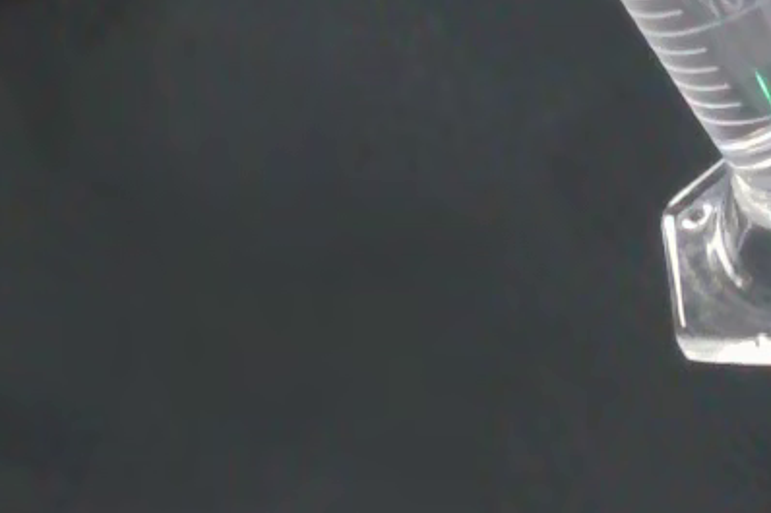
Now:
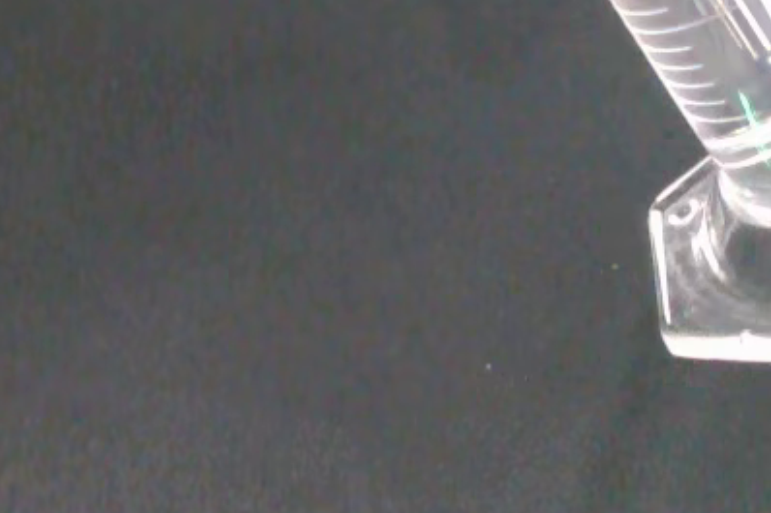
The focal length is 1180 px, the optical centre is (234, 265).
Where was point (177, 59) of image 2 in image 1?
[288, 261]
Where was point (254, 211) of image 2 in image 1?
[377, 410]
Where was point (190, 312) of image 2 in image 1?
out of view
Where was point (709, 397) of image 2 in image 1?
out of view
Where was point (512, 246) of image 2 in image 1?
[664, 434]
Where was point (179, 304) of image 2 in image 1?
[303, 512]
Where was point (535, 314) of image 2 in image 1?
[701, 509]
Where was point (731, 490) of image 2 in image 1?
out of view
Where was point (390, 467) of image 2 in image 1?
out of view
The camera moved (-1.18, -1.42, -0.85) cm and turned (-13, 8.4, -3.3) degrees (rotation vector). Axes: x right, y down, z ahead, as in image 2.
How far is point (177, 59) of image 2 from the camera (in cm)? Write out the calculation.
In image 1: (288, 261)
Lens distortion: small
With the camera's turn undone = (288, 261) rotated by (13, -8.4, 3.3) degrees = (121, -14)
Shift in y = -14 - 59 = -73 px
Pixels from centre = -14 - 265 = -279 px
Depth = (focal length * move down - pixels from centre * move ahead) / shift = (1180 * (-1.42) - (-279) * (-0.85)) / (-73) = (-1675.6 - 237.15) / (-73) = -1912.75 / (-73) = 26.2 cm
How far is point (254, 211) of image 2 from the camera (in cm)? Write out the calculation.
In image 1: (377, 410)
Lens distortion: small
With the camera's turn undone = (377, 410) rotated by (13, -8.4, 3.3) degrees = (202, 144)
Shift in y = 144 - 211 = -67 px
Pixels from centre = 144 - 265 = -121 px
Depth = (focal length * move down - pixels from centre * move ahead) / shift = (1180 * (-1.42) - (-121) * (-0.85)) / (-67) = (-1675.6 - 102.85) / (-67) = -1778.45 / (-67) = 26.5 cm
